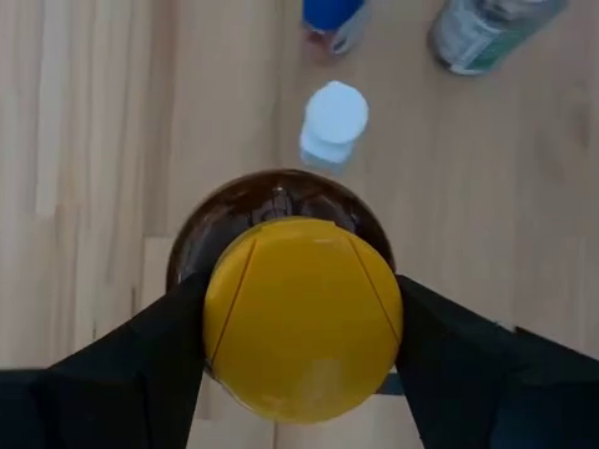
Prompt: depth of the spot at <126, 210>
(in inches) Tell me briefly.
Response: Roughly 15.4 inches from the viewpoint.

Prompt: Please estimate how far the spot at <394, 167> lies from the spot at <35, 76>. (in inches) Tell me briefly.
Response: 14.7 inches or so.

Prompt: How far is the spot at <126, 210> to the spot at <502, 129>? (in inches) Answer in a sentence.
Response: I get 13.8 inches.

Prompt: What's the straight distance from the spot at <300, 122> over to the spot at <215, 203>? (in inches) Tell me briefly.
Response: About 9.8 inches apart.

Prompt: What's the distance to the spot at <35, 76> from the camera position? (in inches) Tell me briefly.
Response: Estimated at 15.6 inches.

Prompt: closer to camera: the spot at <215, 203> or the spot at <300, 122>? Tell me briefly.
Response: Should be the spot at <215, 203>.

